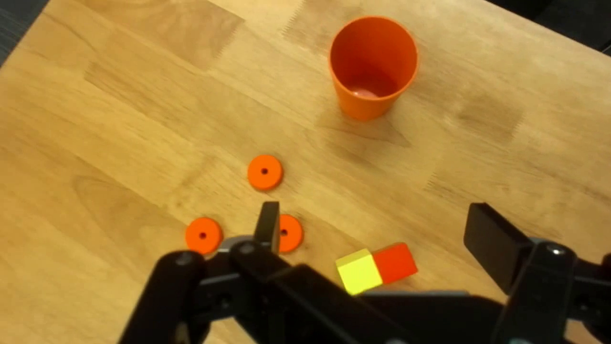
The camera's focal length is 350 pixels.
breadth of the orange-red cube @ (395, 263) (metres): 0.033
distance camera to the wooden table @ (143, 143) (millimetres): 384
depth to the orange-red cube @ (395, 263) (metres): 0.319
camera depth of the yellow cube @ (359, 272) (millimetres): 322
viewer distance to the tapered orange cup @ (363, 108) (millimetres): 316
